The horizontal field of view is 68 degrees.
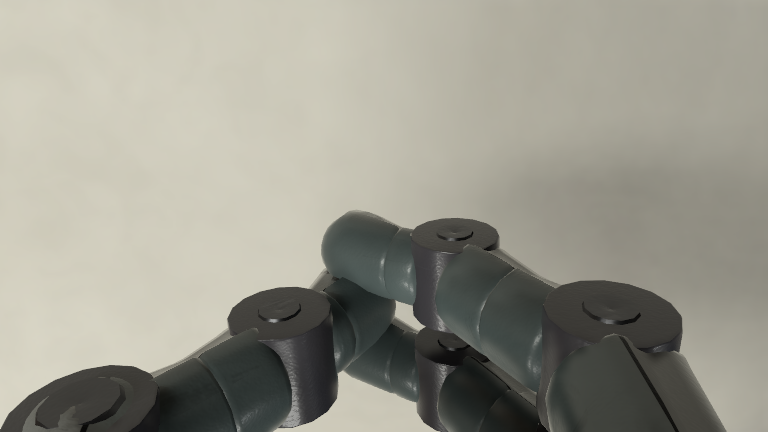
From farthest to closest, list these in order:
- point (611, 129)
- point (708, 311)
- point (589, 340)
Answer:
point (708, 311)
point (611, 129)
point (589, 340)

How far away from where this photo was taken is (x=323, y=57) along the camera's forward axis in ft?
0.934

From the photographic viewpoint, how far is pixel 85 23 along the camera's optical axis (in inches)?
10.80

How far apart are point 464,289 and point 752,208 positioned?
0.304 metres

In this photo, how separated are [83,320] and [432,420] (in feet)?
0.940

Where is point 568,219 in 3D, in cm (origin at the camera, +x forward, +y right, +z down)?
(32.2, 10.3, 0.2)

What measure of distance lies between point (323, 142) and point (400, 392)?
7.95 inches

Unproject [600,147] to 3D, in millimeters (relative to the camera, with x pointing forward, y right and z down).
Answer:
(308, 116, -37)

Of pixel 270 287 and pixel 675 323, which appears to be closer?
pixel 675 323

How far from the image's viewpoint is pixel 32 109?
288 mm

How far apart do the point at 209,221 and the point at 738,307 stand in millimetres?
316

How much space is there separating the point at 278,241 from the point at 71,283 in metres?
0.120

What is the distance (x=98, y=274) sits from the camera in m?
0.322

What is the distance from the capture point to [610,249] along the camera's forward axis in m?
0.330

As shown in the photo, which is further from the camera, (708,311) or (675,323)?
(708,311)

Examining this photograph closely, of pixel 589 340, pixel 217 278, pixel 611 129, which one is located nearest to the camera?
pixel 589 340

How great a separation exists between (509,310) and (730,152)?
0.288m

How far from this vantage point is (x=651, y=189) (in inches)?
12.50

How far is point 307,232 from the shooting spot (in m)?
0.318

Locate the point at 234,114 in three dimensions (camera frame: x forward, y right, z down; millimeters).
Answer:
(293, -76, -52)

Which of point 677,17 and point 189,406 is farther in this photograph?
point 677,17

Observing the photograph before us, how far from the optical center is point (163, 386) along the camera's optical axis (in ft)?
0.273

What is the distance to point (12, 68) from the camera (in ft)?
0.920
